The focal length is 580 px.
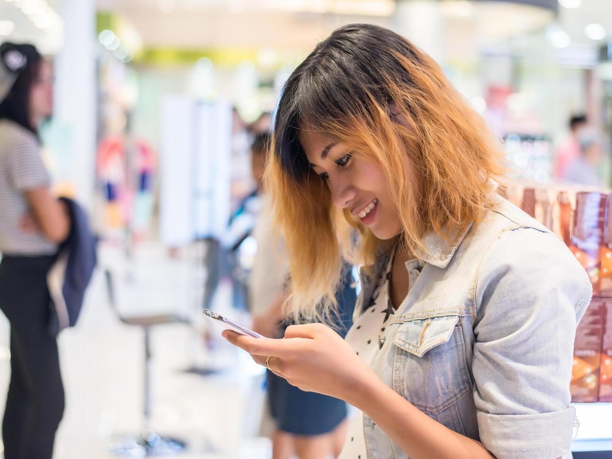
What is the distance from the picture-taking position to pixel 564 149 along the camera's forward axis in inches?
319

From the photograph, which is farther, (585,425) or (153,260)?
(153,260)

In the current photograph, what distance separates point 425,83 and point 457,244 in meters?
0.29

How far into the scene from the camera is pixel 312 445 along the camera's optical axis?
218cm

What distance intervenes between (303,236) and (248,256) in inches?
142

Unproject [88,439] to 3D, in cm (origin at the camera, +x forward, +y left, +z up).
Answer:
(322, 121, -117)

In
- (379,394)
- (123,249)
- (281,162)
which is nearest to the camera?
(379,394)

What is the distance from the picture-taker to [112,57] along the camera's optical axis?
9.83 meters

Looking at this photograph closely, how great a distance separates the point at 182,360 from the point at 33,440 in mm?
3037

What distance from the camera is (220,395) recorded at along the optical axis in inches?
161

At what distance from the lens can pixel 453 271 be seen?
101 centimetres

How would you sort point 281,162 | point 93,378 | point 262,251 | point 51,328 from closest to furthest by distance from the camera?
1. point 281,162
2. point 51,328
3. point 262,251
4. point 93,378

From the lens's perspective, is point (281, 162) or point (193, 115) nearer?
point (281, 162)

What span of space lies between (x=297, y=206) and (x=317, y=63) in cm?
35

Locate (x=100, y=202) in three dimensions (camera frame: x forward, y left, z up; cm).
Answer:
(941, 334, 44)

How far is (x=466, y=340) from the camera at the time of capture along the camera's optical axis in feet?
3.15

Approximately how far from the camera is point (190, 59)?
13.4 m

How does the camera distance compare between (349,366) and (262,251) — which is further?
(262,251)

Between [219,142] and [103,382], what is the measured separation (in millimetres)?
2030

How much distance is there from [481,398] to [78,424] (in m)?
3.08

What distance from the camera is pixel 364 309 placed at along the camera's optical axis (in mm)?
1355

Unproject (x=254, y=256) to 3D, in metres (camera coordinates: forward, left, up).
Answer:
(2.43, 0.21, -0.12)

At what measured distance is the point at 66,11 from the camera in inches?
275
